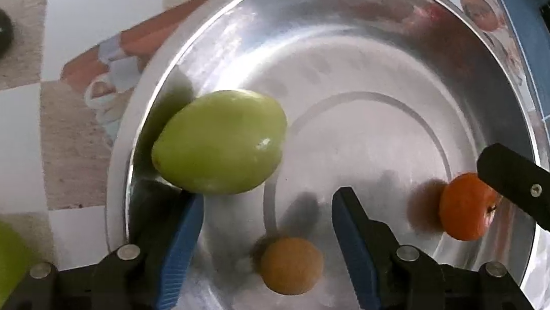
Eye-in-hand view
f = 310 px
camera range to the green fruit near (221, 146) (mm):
94
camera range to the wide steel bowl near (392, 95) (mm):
164
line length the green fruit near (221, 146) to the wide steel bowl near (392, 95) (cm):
11
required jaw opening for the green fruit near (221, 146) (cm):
4
